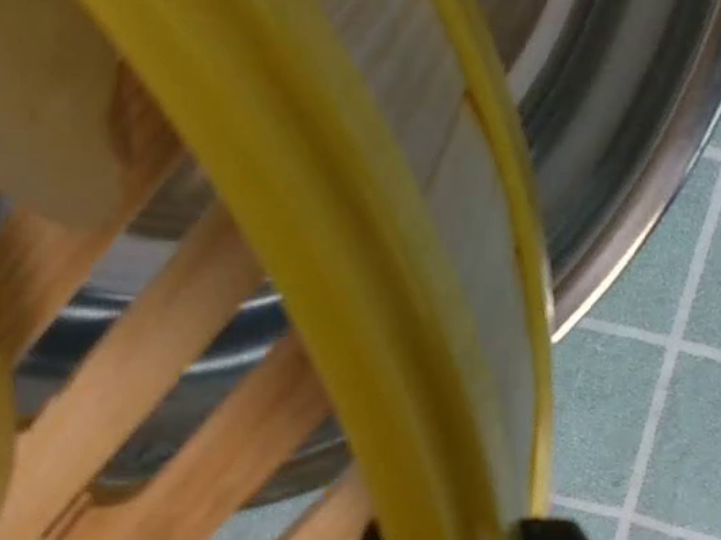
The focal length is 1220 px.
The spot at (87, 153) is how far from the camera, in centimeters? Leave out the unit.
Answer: 10.5
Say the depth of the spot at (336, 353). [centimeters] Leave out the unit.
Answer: 7.5
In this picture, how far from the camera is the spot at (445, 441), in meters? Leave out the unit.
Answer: 0.080
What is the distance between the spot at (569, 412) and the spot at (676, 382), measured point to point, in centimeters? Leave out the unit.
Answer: 2.7
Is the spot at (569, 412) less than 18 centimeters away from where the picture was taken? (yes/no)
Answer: no
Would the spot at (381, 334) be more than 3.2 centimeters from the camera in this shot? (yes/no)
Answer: yes
